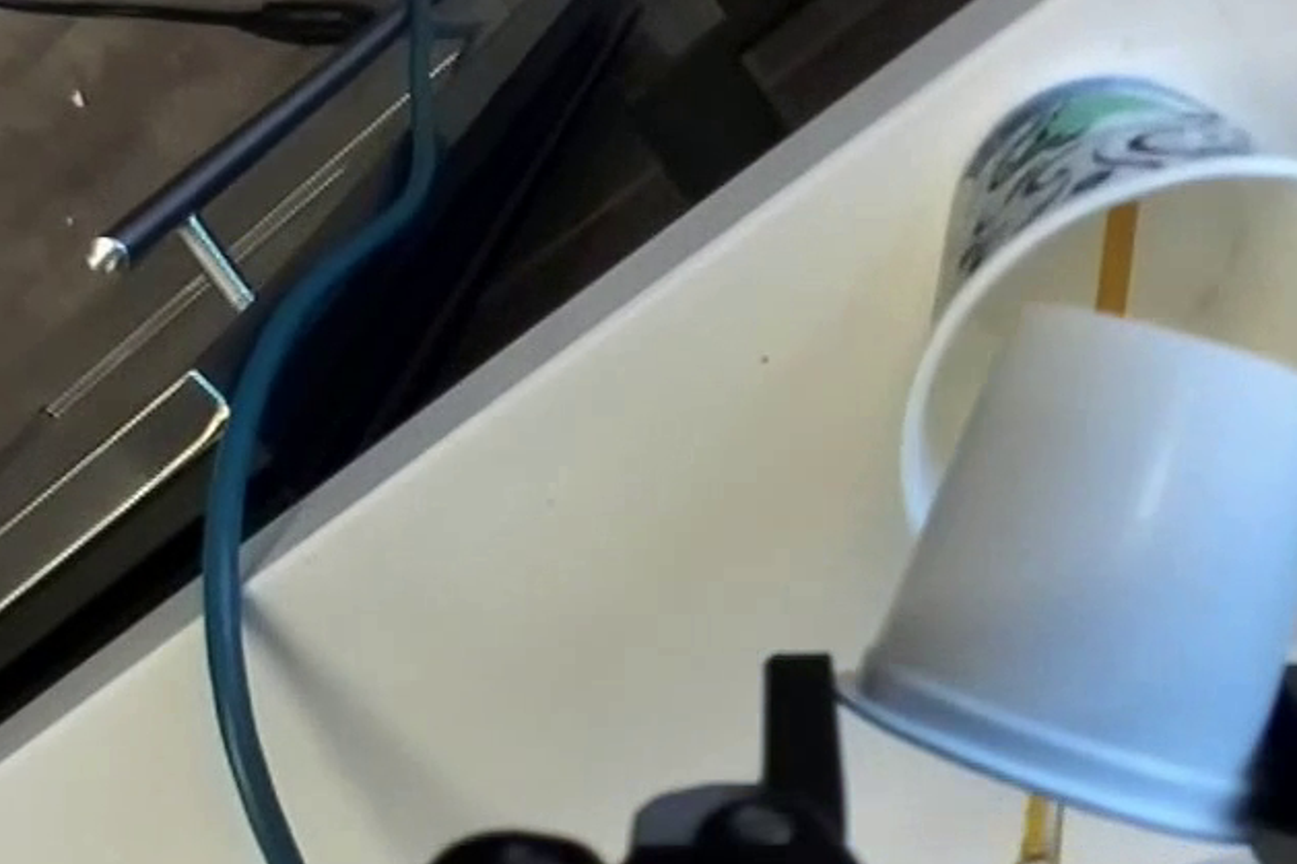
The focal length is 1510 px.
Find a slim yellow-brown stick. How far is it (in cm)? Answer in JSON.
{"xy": [1110, 275], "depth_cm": 29.4}
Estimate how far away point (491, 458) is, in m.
0.36
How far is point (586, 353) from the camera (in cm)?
34.5
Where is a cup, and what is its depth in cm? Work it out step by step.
Position in the image: (1091, 621)
Endpoints: (1033, 790), (1170, 330)
Size in pixels = √((1170 - 1033)² + (790 - 330)²) = 480 px
Actual size ≈ 4.8 cm
Distance = focal length · actual size / size in pixels = 1510 · 4.8 / 480 = 15.1 cm
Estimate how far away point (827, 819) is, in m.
0.13
